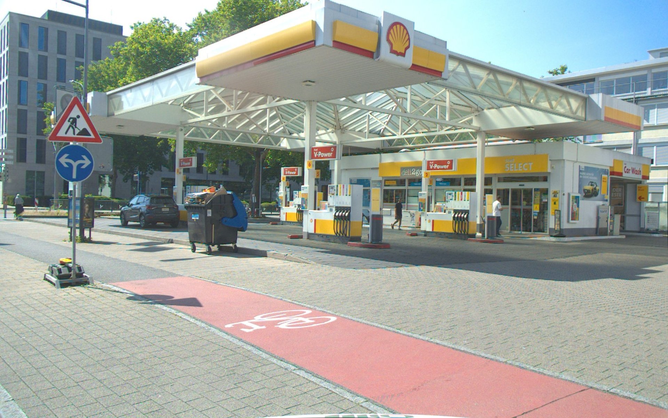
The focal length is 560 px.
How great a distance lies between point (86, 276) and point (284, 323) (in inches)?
180

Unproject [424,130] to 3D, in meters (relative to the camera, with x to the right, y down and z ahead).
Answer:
(5.47, -4.60, 35.99)

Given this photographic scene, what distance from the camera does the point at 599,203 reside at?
28.8 meters

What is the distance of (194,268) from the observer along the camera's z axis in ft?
37.6

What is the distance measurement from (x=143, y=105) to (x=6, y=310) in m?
21.7

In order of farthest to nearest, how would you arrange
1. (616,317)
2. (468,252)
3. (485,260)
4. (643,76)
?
(643,76) > (468,252) > (485,260) > (616,317)

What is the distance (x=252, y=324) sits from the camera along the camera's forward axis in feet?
22.1

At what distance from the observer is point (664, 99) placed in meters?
39.7

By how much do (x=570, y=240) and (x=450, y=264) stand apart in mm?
13361

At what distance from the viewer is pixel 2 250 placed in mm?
15263

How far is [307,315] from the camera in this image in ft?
23.4

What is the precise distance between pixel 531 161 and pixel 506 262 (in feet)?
46.2

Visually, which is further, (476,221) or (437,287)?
(476,221)

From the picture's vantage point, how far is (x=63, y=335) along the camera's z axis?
6302mm

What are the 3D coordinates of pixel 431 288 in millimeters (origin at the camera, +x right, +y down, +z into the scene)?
(1484, 1271, 9035)

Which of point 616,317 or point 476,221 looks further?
point 476,221

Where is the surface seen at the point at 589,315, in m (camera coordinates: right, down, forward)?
(3.14, 1.31, 7.06)

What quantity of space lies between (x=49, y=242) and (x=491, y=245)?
49.4 ft

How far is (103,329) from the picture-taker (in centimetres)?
653

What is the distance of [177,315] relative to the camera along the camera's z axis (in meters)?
7.14

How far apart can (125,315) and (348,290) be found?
340 centimetres

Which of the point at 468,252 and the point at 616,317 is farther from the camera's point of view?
the point at 468,252

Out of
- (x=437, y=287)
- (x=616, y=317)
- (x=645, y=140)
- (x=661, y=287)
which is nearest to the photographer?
(x=616, y=317)
